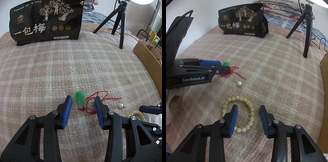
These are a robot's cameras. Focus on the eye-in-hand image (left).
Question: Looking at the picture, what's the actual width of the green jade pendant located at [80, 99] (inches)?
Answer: 0.6 inches

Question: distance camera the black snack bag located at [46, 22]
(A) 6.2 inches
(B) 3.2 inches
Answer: A

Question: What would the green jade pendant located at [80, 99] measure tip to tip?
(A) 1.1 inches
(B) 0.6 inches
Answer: A

